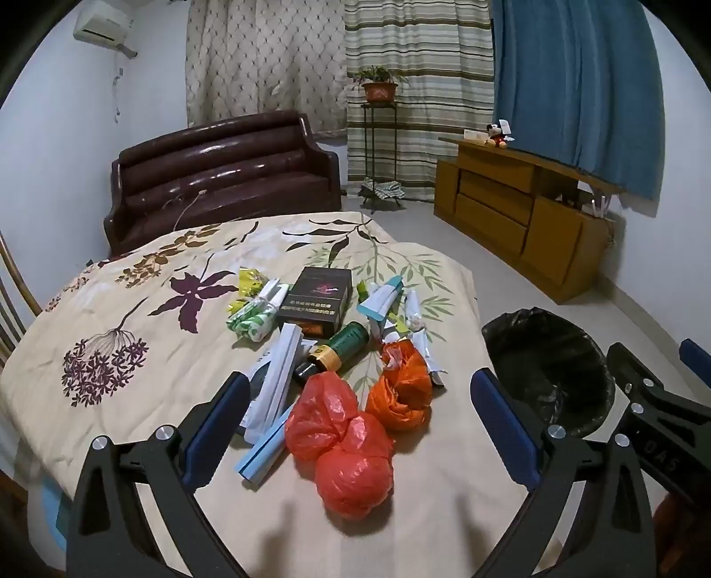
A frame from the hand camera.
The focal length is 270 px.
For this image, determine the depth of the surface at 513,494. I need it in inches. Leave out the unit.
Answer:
5
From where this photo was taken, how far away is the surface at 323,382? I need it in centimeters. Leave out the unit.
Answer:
16
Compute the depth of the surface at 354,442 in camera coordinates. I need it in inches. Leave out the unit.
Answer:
5
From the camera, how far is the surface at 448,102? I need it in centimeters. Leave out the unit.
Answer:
183
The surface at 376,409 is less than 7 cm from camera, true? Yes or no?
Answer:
No
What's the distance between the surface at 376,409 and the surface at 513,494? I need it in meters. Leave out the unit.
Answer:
0.11
